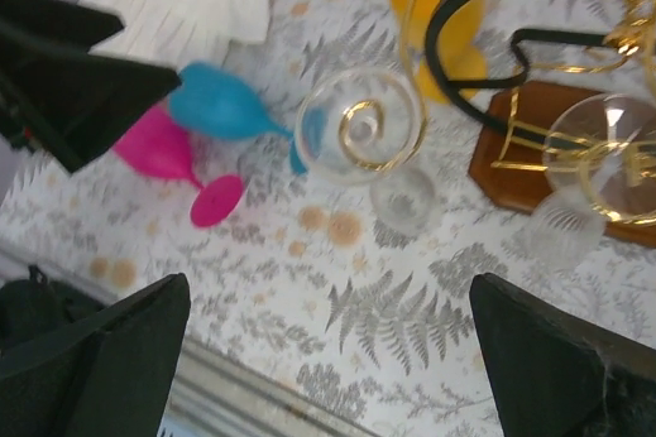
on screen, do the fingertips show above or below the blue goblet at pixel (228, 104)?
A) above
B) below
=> B
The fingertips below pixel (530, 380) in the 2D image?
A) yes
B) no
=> B
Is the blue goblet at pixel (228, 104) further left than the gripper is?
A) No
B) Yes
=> B
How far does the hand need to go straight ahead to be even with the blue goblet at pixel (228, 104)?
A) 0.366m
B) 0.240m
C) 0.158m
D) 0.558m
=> A
